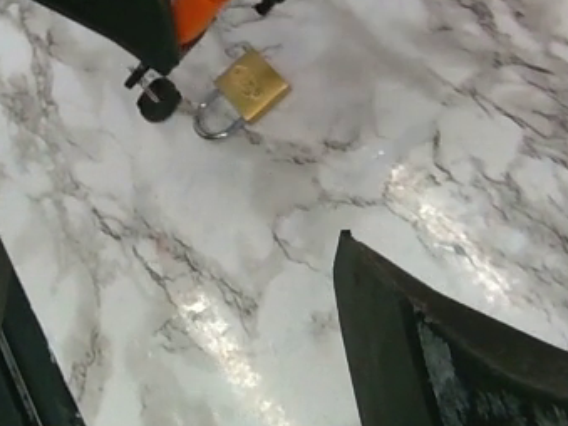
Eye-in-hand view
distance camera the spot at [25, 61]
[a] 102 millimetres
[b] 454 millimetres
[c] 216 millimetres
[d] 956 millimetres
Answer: b
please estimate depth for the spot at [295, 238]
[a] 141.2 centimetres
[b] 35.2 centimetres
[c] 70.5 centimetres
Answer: b
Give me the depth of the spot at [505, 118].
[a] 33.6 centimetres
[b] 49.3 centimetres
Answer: a
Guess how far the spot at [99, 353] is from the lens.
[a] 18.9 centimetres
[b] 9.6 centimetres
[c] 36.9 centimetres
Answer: c
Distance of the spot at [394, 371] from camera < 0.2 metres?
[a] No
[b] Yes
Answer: b
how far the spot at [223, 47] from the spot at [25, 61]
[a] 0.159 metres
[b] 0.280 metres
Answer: a
